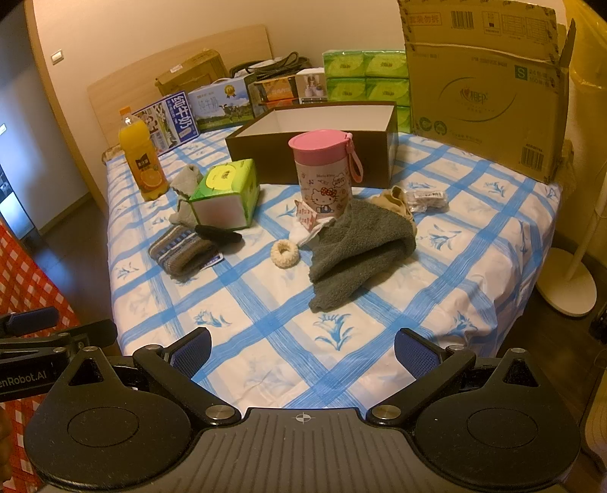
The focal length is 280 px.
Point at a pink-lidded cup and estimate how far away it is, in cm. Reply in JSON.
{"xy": [325, 156], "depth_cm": 39.1}
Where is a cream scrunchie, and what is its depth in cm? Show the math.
Pixel: (285, 252)
Endpoints: (271, 260), (297, 247)
Size in pixels = sqrt((297 - 271)^2 + (260 - 247)^2) = 29 px
Physical size: about 4.2 cm
Distance = focal length * physical size / size in pixels = 280 * 4.2 / 29 = 40.6 cm
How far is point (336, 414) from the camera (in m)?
0.062
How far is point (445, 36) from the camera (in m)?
0.427
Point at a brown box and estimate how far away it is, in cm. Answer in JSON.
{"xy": [205, 67], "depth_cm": 137.0}
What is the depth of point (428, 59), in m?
0.509
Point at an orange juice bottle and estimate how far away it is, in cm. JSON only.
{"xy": [136, 142], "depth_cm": 59.6}
